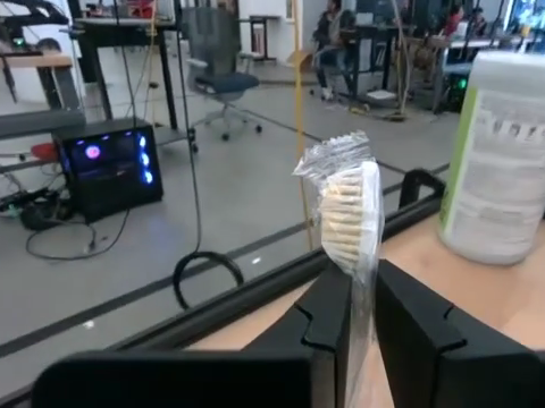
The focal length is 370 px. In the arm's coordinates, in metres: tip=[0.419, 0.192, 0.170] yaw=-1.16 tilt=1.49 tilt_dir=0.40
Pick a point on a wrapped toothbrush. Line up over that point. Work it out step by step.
Wrapped toothbrush: pixel (348, 221)
Spot straight below the gripper: (358, 271)
Error right in the picture ≈ -0.004 m
Error up in the picture ≈ 0.000 m
Picture right, in the arm's axes = (cos(yaw), sin(yaw)) = (cos(-1.16), sin(-1.16)) = (0.399, -0.917)
Picture up, in the arm's axes = (-sin(yaw), cos(yaw)) = (0.917, 0.399)
Move = error right · picture right + error up · picture up = -0.004 · (0.399, -0.917) + 0.000 · (0.917, 0.399) = (-0.002, 0.004) m
Target = tip + move = (0.419, 0.192) + (-0.002, 0.004) = (0.417, 0.196) m
Length of the move = √((-0.002)² + 0.004²) = 0.004 m
Already lined up (within 0.02 m)? 0.004 < 0.02, so yes
